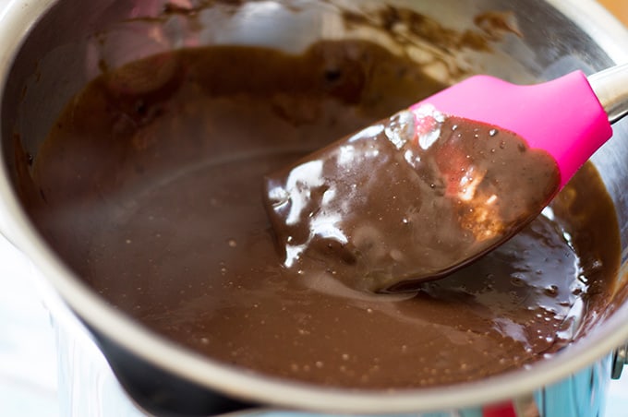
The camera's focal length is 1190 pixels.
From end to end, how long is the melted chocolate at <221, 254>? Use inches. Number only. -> 6.3
